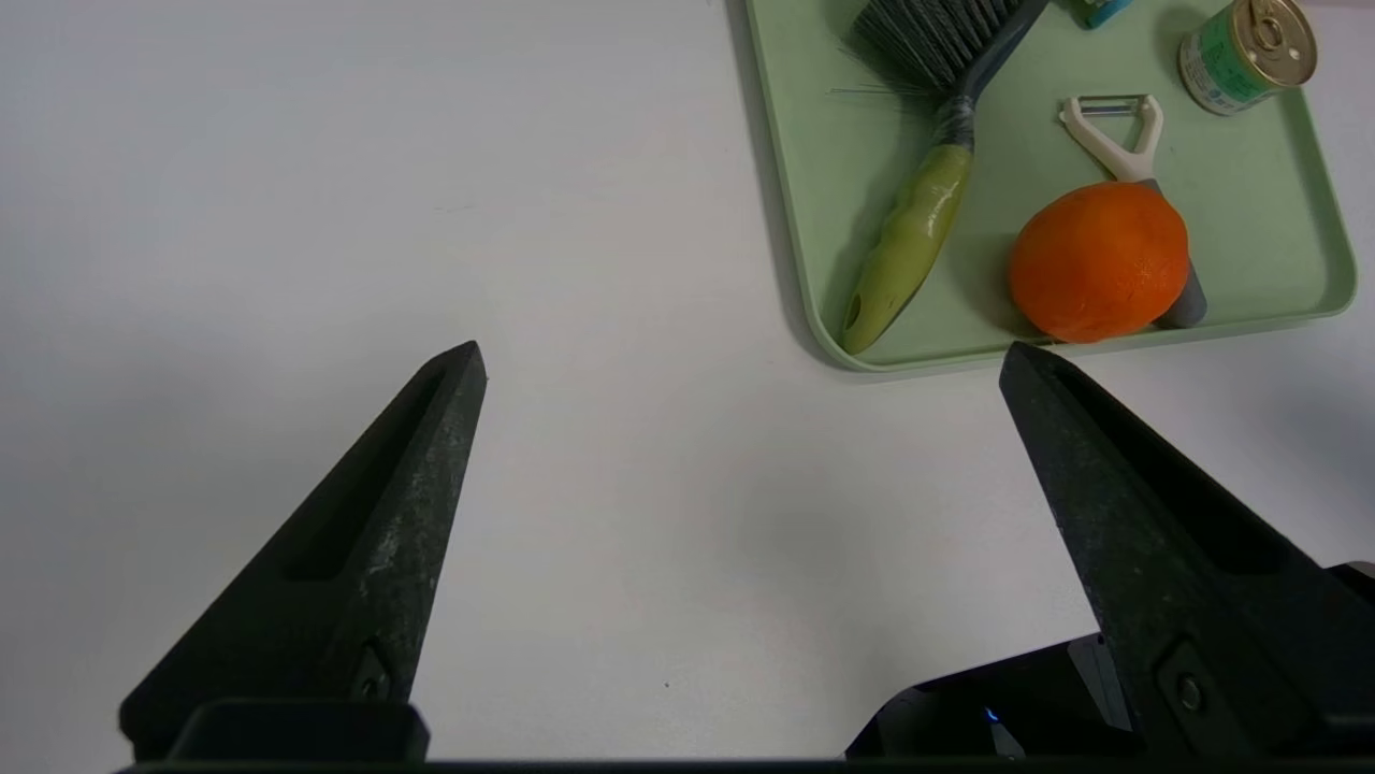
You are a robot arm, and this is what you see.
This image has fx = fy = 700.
Pick the farther one: the brush handle at pixel x=899, y=261 or the tray.

tray

What's nearer the camera in this picture, the green-handled brush or the small can?

green-handled brush

Now find how far the small can at pixel x=1248, y=55 is from the brush handle at pixel x=899, y=261. In centimetres, please. Leave out the unit.

28.5

Edge to edge, how wide is the brush handle at pixel x=899, y=261, in centimetres? Leave out the unit.

2.7

Give the 3D distance separating the tray at pixel x=1239, y=165 and the green-handled brush at pixel x=942, y=41. In centimetres, please. Leave out the unit.

23.9

